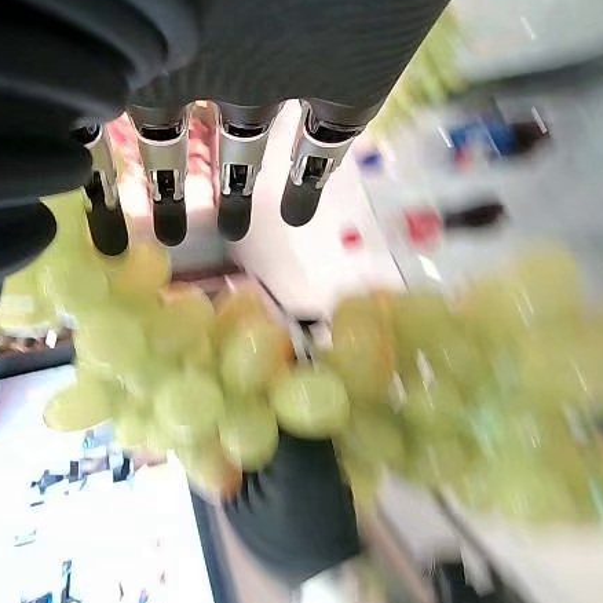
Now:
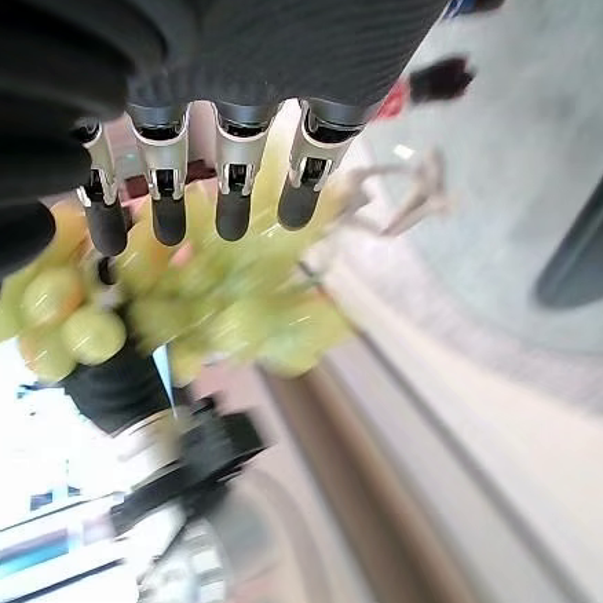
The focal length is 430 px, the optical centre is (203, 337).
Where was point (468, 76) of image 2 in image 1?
[504, 211]
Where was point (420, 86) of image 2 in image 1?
[456, 217]
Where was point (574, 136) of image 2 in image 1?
out of view
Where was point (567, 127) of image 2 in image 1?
out of view
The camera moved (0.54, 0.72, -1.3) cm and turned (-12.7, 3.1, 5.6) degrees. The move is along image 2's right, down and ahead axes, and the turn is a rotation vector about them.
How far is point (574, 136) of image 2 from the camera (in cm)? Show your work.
Same point in image 1: out of view, so can't triangulate
Depth ≈ 47.3 cm
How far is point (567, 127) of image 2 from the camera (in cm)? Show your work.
Same point in image 1: out of view, so can't triangulate
Depth ≈ 47.5 cm
